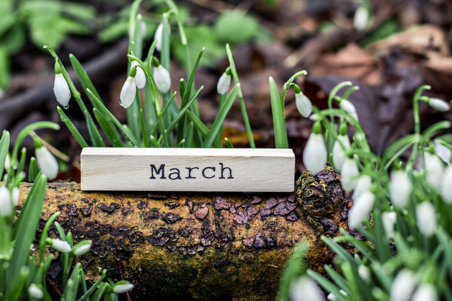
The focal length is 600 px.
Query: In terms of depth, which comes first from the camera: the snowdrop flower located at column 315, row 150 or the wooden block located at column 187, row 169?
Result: the snowdrop flower
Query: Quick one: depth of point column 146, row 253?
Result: 29.8 cm
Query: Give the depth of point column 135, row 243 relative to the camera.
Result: 29.8 cm
